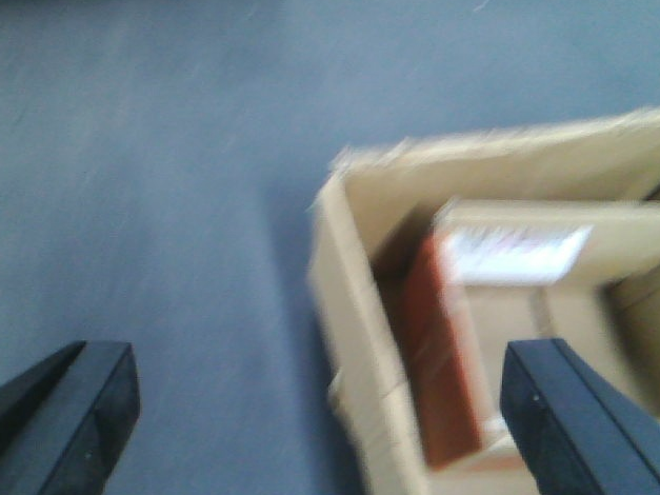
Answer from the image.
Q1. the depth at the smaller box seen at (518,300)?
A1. 47.0 centimeters, roughly.

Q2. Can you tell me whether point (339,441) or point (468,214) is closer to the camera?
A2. It looks like point (468,214) is nearer.

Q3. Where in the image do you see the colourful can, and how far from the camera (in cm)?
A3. I'd need a view that shows the colourful can, and this one doesn't.

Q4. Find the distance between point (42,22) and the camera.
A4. Approximately 62.8 centimeters.

